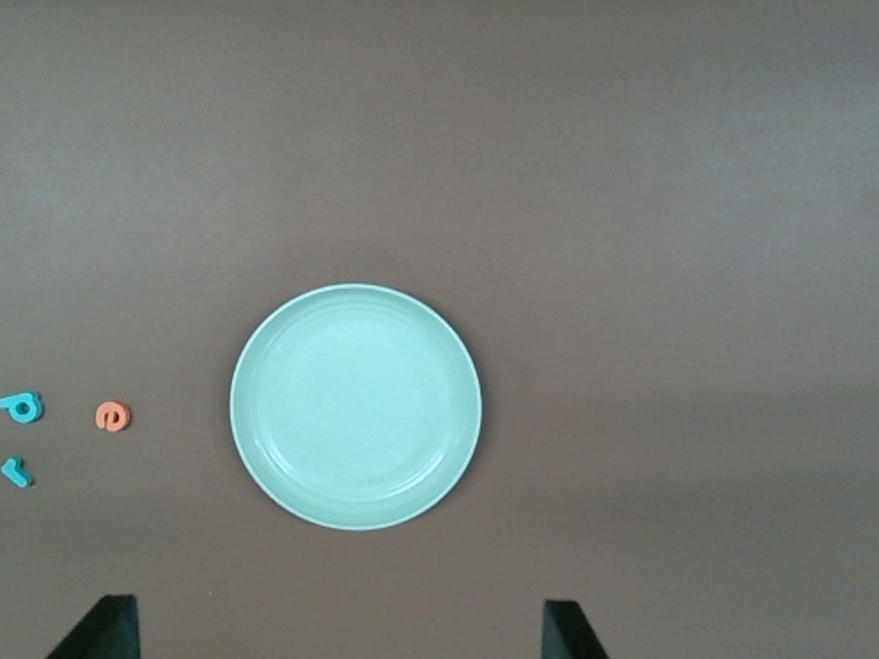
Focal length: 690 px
Measured at the fingertips, my distance to the green plate at (x=355, y=388) is 0.399 meters.
